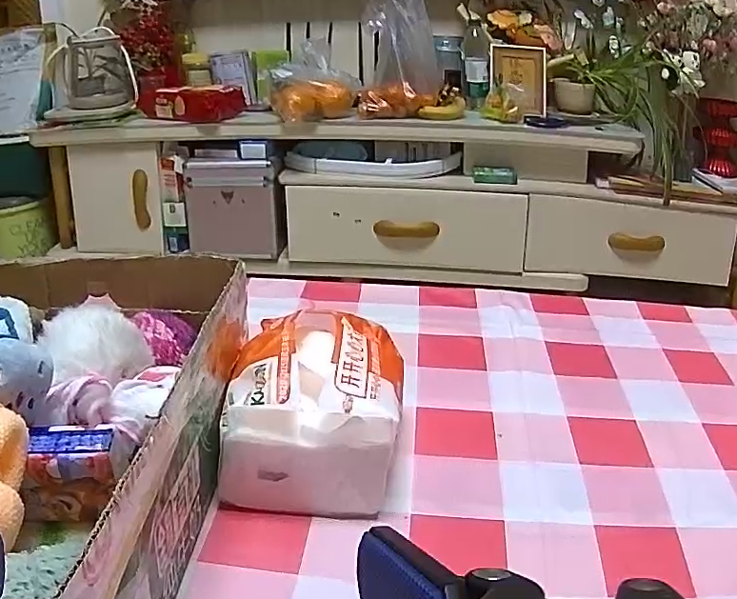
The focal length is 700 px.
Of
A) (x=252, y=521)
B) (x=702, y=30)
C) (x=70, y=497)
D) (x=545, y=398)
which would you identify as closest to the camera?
(x=70, y=497)

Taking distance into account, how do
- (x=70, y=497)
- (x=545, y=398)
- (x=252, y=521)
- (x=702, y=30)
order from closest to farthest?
(x=70, y=497) < (x=252, y=521) < (x=545, y=398) < (x=702, y=30)

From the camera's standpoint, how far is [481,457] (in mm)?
352

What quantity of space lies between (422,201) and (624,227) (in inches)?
16.32

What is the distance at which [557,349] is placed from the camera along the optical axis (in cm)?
45.4

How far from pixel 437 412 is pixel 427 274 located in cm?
106.4

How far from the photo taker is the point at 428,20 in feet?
4.956

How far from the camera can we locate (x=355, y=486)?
31.5cm

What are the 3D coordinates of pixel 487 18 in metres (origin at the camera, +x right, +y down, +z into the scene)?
(0.289, -0.615, 1.491)

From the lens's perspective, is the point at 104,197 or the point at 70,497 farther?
the point at 104,197

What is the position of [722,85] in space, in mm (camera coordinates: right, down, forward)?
(799, -466, 1370)

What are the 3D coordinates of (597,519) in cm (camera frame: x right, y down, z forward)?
(11.0, 9.6, 30.7)

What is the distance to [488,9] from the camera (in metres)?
1.507

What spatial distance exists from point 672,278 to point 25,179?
57.87 inches

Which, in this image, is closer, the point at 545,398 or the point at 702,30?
the point at 545,398

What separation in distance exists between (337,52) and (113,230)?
64.7 cm

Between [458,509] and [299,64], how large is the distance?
4.356ft

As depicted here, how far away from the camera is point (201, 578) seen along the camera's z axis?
283 millimetres

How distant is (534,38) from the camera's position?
1.461m

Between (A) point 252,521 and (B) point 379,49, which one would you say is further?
(B) point 379,49

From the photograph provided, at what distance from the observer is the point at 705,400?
40.0 centimetres

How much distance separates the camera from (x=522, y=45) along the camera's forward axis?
1.438m

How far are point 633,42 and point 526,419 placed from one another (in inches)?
54.55
